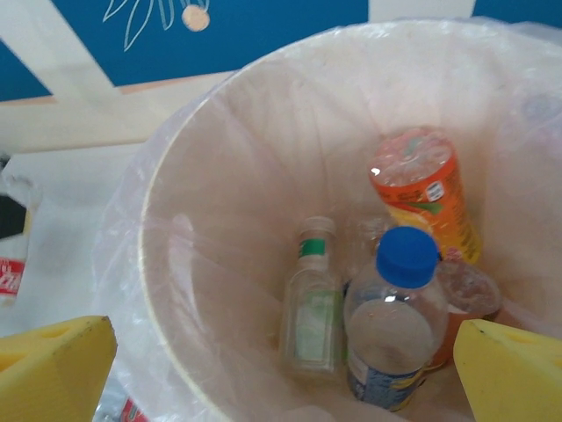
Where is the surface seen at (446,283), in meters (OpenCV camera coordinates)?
(0.133, 0.057, 0.272)

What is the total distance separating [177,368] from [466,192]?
0.26 metres

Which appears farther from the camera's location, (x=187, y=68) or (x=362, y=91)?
(x=187, y=68)

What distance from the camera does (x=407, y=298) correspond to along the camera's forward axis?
18.8cm

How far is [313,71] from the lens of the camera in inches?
10.22

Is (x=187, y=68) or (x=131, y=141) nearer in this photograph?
(x=187, y=68)

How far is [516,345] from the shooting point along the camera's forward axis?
0.245 ft

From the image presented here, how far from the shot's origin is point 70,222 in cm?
61.2

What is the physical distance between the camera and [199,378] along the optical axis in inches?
6.08

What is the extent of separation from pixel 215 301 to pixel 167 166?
9.0 cm

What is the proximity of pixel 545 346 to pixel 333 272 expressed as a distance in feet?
0.95

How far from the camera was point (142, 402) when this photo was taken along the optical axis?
0.462ft

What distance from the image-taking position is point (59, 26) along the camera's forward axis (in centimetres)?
49.1

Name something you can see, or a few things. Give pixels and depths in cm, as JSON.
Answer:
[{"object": "blue-capped bottle", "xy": [395, 325], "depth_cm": 19.7}, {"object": "orange-labelled bottle", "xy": [426, 189], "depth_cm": 23.8}]

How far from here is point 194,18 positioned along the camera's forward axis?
0.46 meters

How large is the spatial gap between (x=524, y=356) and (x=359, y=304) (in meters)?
0.14

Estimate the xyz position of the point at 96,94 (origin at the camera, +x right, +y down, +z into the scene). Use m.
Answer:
(-0.318, -0.202, 0.594)

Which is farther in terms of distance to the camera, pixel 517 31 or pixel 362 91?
pixel 362 91
